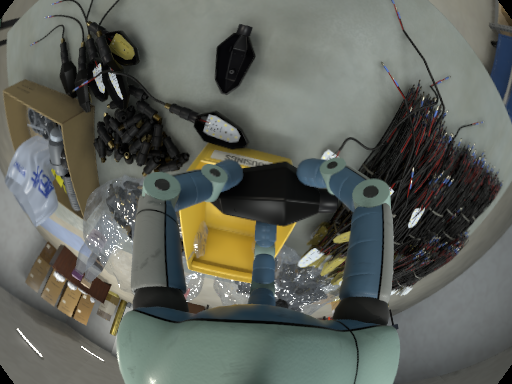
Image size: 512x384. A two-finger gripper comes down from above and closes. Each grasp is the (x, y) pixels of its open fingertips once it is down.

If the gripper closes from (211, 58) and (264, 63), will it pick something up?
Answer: Yes

